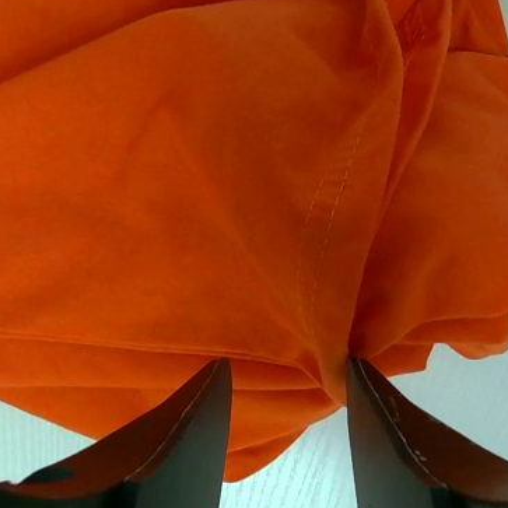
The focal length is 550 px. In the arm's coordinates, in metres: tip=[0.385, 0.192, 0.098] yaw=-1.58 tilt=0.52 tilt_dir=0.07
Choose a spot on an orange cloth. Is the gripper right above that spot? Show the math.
Orange cloth: pixel (123, 172)
Spot straight below the gripper: (291, 326)
Error right in the image ≈ -0.058 m
Error up in the image ≈ 0.046 m
Image right, in the arm's axes = (cos(yaw), sin(yaw)) = (cos(-1.58), sin(-1.58)) = (-0.009, -1.000)
Image up, in the arm's axes = (-sin(yaw), cos(yaw)) = (1.000, -0.009)
Move = error right × image right + error up × image up = -0.058 × (-0.009, -1.000) + 0.046 × (1.000, -0.009) = (0.047, 0.058) m
Target = tip + move = (0.385, 0.192) + (0.047, 0.058) = (0.432, 0.250) m
Distance to move = √(0.047² + 0.058²) = 0.075 m
Lined up (within 0.02 m)? 0.075 ≥ 0.02, so no
